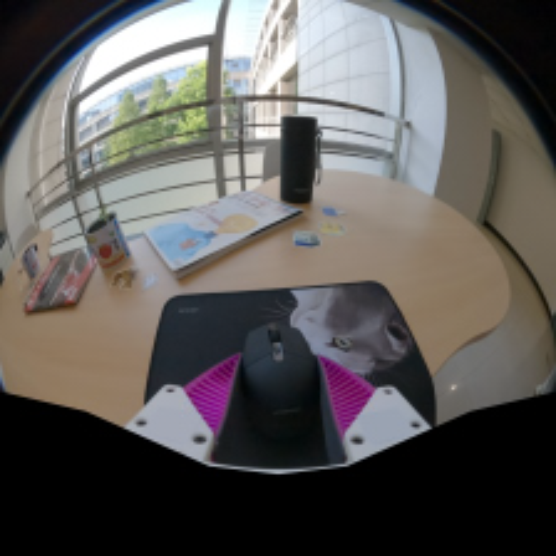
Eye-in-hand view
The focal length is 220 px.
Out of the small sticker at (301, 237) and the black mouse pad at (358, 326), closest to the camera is the black mouse pad.
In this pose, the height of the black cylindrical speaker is 19.6cm.
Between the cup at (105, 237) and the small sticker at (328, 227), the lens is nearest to the cup.
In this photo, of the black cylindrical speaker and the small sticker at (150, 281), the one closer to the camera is the small sticker.
